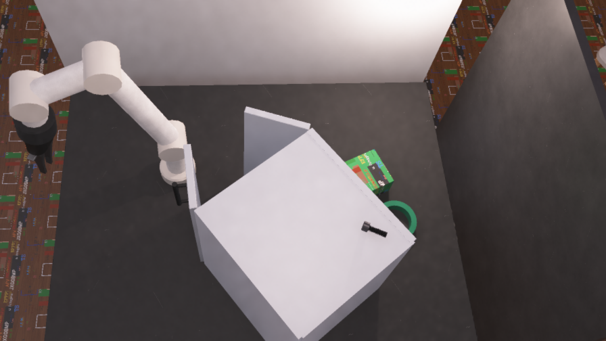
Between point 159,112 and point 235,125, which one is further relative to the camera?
point 235,125

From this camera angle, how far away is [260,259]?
105.0 cm

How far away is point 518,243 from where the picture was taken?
1.390 m

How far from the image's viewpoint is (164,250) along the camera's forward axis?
137.8 cm

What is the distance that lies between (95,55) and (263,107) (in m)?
0.607

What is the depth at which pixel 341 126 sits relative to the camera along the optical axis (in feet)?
5.145

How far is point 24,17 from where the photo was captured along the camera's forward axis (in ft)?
8.636

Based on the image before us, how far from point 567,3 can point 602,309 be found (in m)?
0.591

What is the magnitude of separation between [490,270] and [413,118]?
447 millimetres

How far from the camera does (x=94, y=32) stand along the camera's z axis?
4.643 feet

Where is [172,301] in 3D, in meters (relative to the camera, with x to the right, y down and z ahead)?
(-0.292, 0.294, 1.329)

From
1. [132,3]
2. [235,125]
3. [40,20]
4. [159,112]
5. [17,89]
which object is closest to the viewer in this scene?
[17,89]

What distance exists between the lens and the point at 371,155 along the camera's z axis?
1.471 meters

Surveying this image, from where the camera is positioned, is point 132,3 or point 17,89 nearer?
point 17,89

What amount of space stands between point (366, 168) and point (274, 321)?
0.510m

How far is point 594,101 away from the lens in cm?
108.3

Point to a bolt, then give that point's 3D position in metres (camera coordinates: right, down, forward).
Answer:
[373,229], at (0.128, 0.108, 1.081)

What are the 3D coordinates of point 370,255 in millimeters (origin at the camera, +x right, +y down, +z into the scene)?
(123, 154, 1073)
